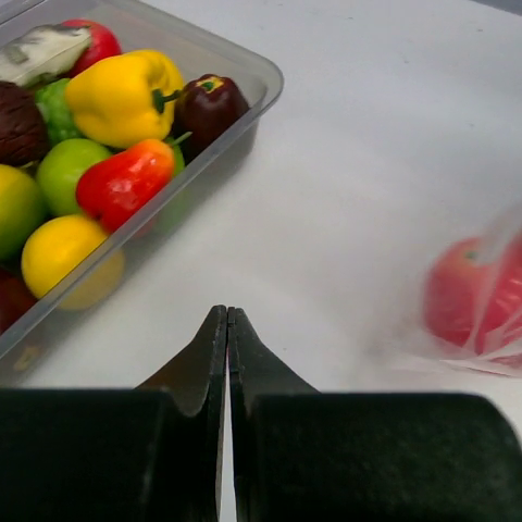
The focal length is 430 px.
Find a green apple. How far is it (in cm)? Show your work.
Pixel: (66, 162)
Endpoints: (50, 210), (86, 139)
Apparent span = sqrt((86 - 50)**2 + (210 - 139)**2) = 80 px
True span ~ 6.8 cm
Distance = focal length * true span / apparent span = 430 * 6.8 / 80 = 36.5 cm
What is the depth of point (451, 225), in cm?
39.1
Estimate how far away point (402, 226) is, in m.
0.39
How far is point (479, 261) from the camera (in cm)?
25.0
